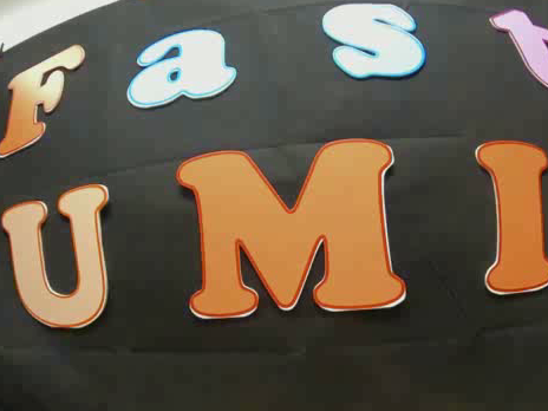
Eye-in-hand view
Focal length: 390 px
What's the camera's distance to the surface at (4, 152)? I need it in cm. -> Around 57.4 centimetres.
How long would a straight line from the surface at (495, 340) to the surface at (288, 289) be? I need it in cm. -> About 29.1 centimetres apart.
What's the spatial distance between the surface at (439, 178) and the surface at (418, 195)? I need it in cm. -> My estimate is 4.0 centimetres.
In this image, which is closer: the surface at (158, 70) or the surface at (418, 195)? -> It looks like the surface at (418, 195) is nearer.
